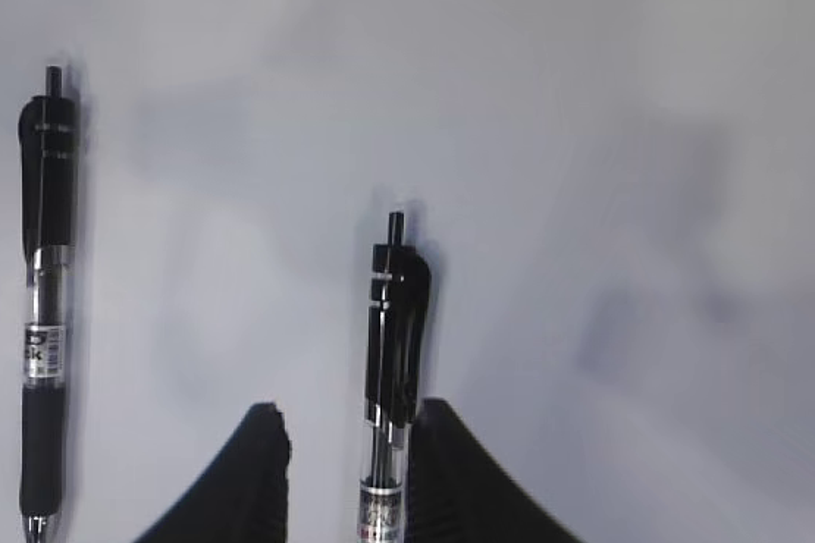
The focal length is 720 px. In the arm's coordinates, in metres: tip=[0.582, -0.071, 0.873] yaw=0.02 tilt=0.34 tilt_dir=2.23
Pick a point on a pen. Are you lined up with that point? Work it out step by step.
Pen: pixel (49, 116)
Going straight down, the gripper lands at: (393, 326)
Offset right in the picture ≈ -0.100 m
Offset up in the picture ≈ 0.056 m
Picture right, in the arm's axes = (cos(yaw), sin(yaw)) = (cos(0.02), sin(0.02)) = (1.000, 0.020)
Picture up, in the arm's axes = (-sin(yaw), cos(yaw)) = (-0.020, 1.000)
Move = offset right * picture right + offset up * picture up = -0.100 * (1.000, 0.020) + 0.056 * (-0.020, 1.000) = (-0.101, 0.054) m
Target = tip + move = (0.582, -0.071) + (-0.101, 0.054) = (0.481, -0.017) m
Length of the move = sqrt((-0.101)^2 + 0.054^2) = 0.115 m
Lined up (within 0.02 m)? 0.115 >= 0.02, so no
